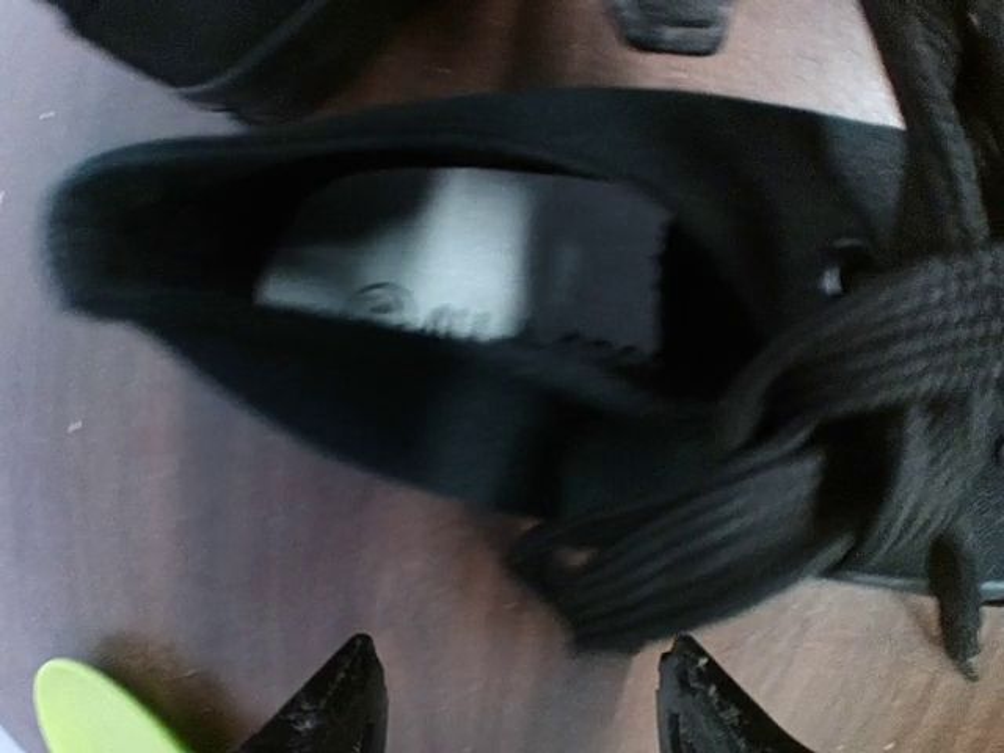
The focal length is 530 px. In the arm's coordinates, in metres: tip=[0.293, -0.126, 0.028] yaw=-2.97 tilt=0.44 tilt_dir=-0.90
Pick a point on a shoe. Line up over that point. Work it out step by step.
Shoe: at (267, 61)
Where the gripper would land: (542, 617)
Gap right in the image ≈ -0.057 m
Gap up in the image ≈ 0.127 m
Image right, in the arm's axes = (cos(yaw), sin(yaw)) = (cos(-2.97), sin(-2.97)) = (-0.985, -0.171)
Image up, in the arm's axes = (-sin(yaw), cos(yaw)) = (0.171, -0.985)
Move = gap right · image right + gap up · image up = -0.057 · (-0.985, -0.171) + 0.127 · (0.171, -0.985) = (0.078, -0.115) m
Target = tip + move = (0.293, -0.126) + (0.078, -0.115) = (0.371, -0.241) m
Distance to move = √(0.078² + (-0.115)²) = 0.139 m
Lined up already (within 0.02 m)? 0.139 ≥ 0.02, so no
